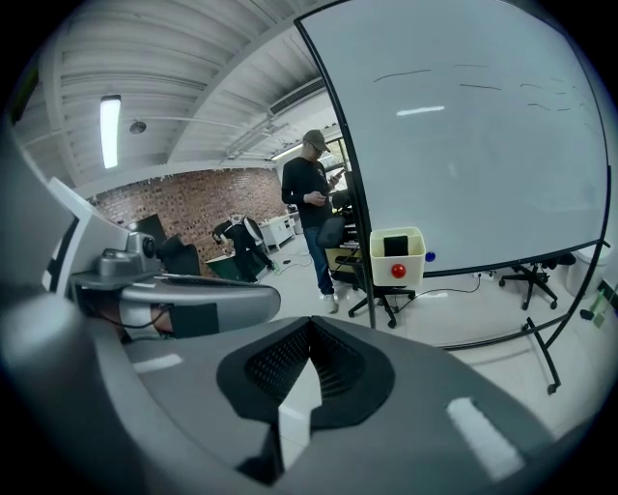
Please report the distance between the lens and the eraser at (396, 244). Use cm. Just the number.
29.5
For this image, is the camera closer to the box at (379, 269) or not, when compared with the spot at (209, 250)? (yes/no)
Yes
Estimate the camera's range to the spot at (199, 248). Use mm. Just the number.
2494
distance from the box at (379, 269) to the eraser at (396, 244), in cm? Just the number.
6.7
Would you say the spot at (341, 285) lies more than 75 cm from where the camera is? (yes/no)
Yes
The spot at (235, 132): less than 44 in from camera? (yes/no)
No
